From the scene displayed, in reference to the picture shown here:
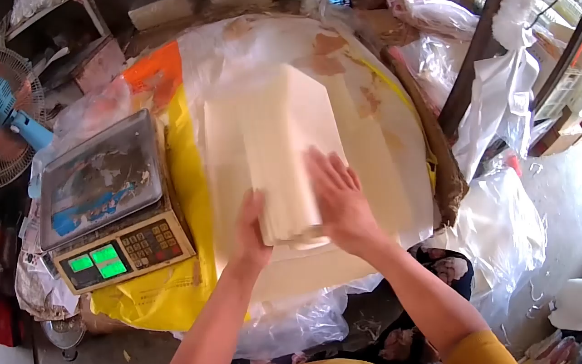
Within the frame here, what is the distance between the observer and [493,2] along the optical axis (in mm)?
263

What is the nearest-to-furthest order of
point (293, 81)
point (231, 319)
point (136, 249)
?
point (231, 319) → point (293, 81) → point (136, 249)

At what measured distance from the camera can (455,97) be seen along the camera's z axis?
0.465 m

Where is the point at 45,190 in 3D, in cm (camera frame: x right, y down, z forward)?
(-56.0, 2.9, 45.5)

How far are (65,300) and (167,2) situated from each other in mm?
1067

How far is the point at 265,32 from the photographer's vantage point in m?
0.744

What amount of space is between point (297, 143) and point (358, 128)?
243mm

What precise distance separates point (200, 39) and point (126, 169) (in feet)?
1.626

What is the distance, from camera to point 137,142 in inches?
19.61

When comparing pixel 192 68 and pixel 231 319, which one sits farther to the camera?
pixel 192 68

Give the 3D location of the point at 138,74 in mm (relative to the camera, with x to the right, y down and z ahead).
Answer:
(-480, -336, 741)

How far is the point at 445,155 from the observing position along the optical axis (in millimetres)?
471

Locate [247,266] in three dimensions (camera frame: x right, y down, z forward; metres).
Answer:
(-0.061, 0.118, 0.376)

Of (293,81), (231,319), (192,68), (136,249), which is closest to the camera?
(231,319)

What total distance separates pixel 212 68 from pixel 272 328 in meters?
0.614

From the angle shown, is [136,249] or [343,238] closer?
[343,238]

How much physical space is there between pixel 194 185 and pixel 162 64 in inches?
18.00

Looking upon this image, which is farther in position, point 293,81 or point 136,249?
point 136,249

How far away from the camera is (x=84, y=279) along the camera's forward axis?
44.0 cm

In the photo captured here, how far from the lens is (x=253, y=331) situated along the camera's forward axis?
44.4 centimetres

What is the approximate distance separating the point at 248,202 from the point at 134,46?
0.926 m

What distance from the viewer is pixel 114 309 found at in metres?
0.444

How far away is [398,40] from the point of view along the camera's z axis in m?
0.671
